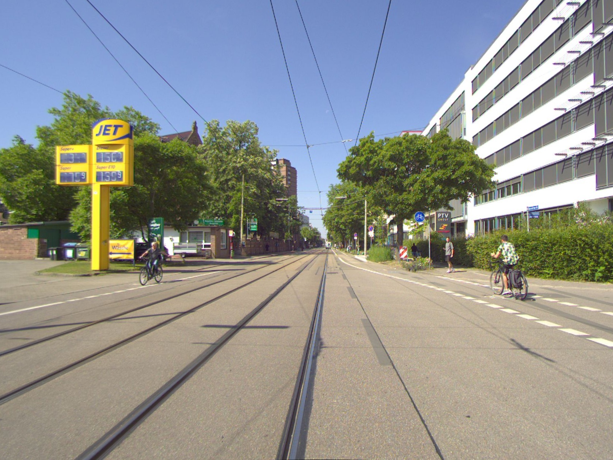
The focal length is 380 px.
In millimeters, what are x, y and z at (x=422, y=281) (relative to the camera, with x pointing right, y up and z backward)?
(3852, -1650, -12274)

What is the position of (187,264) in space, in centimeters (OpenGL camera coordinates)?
(-756, -212, -2436)

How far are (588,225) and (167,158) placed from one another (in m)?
25.7

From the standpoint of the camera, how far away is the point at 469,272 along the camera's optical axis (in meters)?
15.6

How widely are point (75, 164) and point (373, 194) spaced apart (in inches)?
717

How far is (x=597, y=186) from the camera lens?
22.3m

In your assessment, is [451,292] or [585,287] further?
[585,287]

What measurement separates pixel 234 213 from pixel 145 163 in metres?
25.3

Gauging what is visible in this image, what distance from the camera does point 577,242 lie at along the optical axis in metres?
13.9

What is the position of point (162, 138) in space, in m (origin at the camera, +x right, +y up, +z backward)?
(-10.68, 6.53, -28.75)

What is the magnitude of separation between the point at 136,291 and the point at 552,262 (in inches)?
601

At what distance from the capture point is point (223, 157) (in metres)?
62.6

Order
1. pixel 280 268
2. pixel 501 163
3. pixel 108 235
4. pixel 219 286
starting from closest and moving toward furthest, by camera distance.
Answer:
pixel 219 286, pixel 280 268, pixel 108 235, pixel 501 163

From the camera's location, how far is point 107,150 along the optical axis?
68.8 feet

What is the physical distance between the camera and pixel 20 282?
14.2 meters

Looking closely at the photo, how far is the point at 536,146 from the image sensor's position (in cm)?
2891

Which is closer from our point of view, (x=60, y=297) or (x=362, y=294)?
(x=362, y=294)

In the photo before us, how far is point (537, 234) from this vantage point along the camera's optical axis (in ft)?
49.9

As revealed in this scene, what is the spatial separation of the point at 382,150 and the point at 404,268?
8.70m

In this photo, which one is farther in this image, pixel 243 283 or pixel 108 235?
pixel 108 235

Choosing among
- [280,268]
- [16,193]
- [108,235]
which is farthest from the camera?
[16,193]

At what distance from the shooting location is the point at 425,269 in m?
17.7

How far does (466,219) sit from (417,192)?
1036 inches
